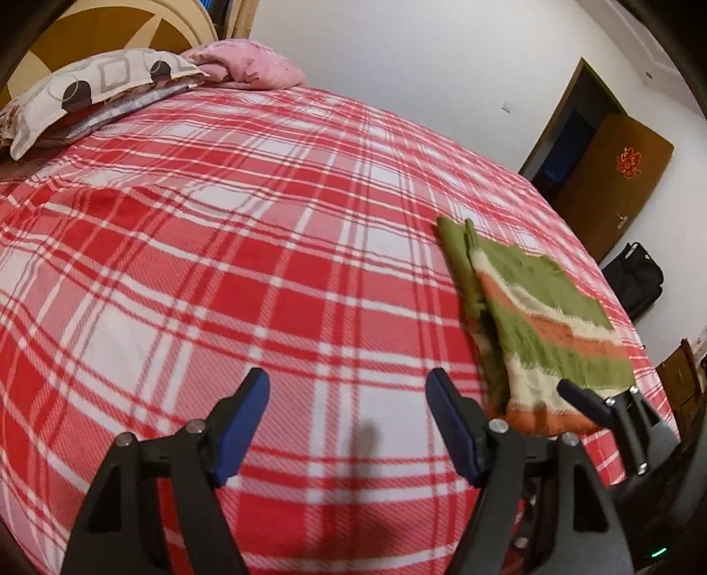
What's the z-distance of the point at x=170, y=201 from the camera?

Roughly 19 cm.

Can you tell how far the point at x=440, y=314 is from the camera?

Maybe 21 cm.

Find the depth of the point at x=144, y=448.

I'd estimate 6 cm.

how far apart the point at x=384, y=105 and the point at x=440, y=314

193 cm

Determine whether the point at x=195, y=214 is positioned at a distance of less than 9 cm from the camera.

No.

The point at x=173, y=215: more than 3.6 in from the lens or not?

Yes.

